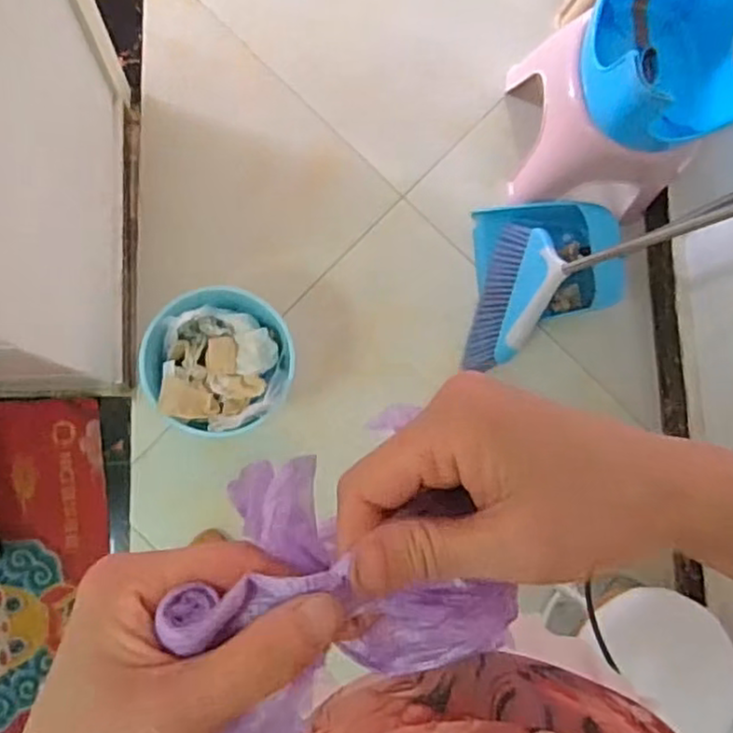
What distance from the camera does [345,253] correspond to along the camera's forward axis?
1294 mm

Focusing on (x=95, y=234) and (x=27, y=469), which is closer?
(x=95, y=234)

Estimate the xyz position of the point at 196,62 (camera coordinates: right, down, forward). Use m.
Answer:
(-0.332, -0.592, 1.301)

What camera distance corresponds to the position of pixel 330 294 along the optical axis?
127.6cm

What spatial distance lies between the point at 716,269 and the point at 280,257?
0.795 metres

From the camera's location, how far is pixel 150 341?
100.2 centimetres

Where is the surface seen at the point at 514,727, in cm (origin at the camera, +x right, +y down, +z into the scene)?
(7.5, 18.3, 35.6)

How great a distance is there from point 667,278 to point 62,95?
1.105 meters

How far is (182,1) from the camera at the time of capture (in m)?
1.289

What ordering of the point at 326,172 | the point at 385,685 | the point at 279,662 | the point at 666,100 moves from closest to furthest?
the point at 279,662, the point at 385,685, the point at 666,100, the point at 326,172

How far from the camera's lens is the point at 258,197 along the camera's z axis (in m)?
1.316

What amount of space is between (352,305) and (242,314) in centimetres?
26.6

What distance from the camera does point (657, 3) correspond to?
42.78 inches

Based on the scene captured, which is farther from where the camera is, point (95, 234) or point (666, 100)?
point (95, 234)

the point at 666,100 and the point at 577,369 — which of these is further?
the point at 577,369

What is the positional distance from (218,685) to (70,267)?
3.017 ft

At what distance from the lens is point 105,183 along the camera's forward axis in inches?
44.28

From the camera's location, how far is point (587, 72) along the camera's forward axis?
104.9cm

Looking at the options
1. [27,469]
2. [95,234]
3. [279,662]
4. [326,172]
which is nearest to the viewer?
[279,662]

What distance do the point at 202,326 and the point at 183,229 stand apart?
0.327 meters

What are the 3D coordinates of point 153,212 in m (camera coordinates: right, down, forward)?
(-0.404, -0.293, 1.275)

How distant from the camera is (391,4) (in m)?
1.450

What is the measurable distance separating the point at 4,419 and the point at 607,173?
1167 millimetres
